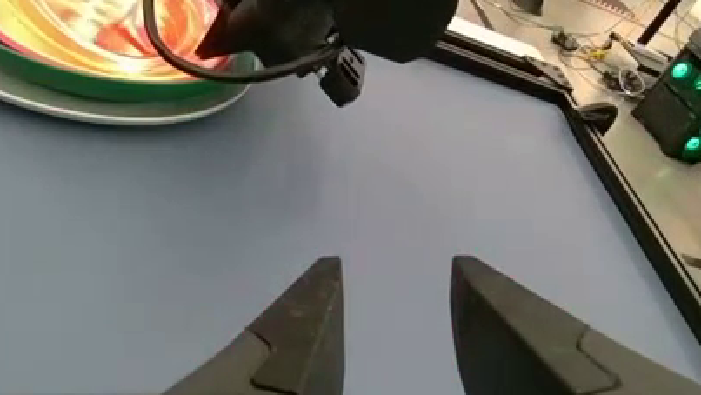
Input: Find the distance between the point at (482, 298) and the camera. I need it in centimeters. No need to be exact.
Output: 9 cm from the camera.
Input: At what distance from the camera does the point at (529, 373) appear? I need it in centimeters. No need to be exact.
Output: The camera is 7 cm from the point at (529, 373).
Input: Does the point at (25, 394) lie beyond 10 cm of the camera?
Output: Yes
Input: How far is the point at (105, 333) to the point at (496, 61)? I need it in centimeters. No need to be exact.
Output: About 59 cm.
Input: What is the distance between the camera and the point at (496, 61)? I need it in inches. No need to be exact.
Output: It's 29 in away.
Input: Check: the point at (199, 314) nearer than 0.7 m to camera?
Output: Yes
